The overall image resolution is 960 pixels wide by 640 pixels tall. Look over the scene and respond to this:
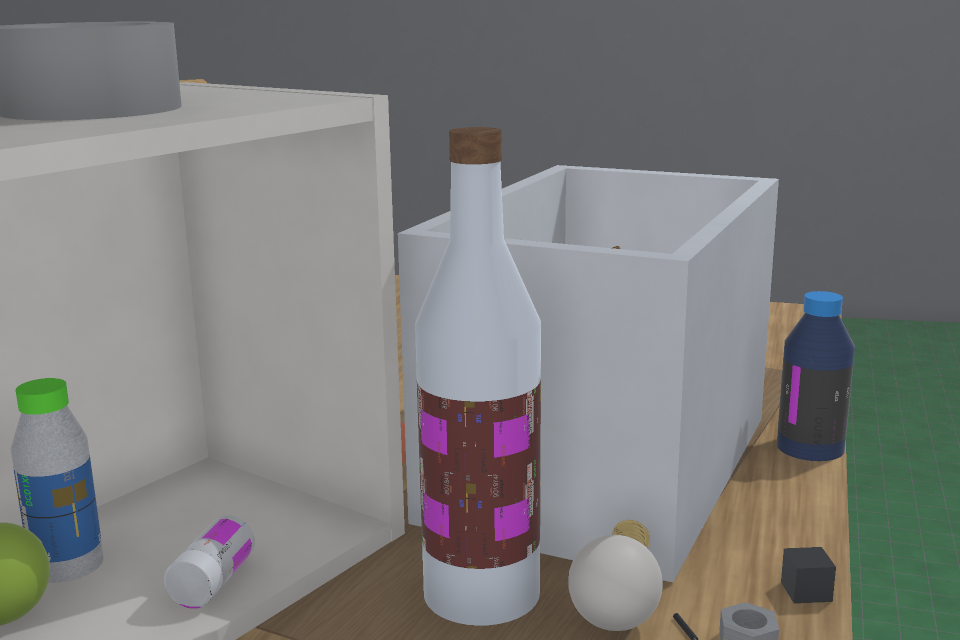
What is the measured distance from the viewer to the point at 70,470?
67.6cm

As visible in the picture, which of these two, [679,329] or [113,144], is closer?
[113,144]

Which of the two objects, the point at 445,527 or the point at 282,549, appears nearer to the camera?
the point at 445,527

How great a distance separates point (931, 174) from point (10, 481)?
3.01m

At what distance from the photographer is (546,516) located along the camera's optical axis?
73.6cm

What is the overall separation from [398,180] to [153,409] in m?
2.73

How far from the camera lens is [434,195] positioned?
11.451 feet

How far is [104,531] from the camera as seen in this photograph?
75.5cm

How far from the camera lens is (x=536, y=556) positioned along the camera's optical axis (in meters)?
0.68

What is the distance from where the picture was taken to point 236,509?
0.78 m

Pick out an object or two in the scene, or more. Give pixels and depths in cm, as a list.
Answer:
- battery (209, 562): 65.7 cm

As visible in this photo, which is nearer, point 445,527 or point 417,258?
point 445,527

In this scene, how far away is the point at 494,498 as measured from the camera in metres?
0.64

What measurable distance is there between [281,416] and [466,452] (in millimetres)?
225

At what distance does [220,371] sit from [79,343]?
11.5 cm

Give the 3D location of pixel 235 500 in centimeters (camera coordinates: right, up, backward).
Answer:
(-18.3, -13.5, -79.8)

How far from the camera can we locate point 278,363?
789mm

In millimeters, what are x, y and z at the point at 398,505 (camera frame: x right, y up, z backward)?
(-58, -133, -763)
